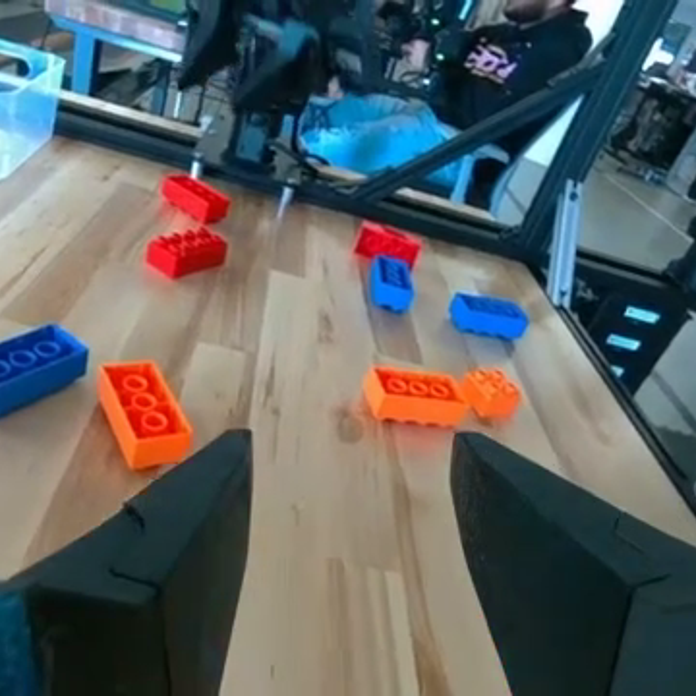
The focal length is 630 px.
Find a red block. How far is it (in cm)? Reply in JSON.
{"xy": [196, 200], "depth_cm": 60.9}
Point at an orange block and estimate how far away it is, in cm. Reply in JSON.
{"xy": [149, 424], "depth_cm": 33.4}
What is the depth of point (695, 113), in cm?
431.9
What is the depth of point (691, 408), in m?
2.454
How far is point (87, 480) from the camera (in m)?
0.310
